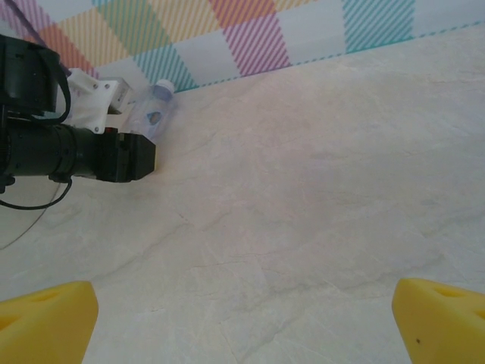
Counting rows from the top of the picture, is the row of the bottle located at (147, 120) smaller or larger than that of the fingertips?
The row number is smaller for the bottle located at (147, 120).
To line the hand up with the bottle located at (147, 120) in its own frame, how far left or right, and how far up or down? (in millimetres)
The gripper should go 153 millimetres left and 51 millimetres down.
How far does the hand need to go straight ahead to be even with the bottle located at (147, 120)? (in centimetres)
The bottle located at (147, 120): 41.2 centimetres.
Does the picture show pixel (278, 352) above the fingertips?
No.
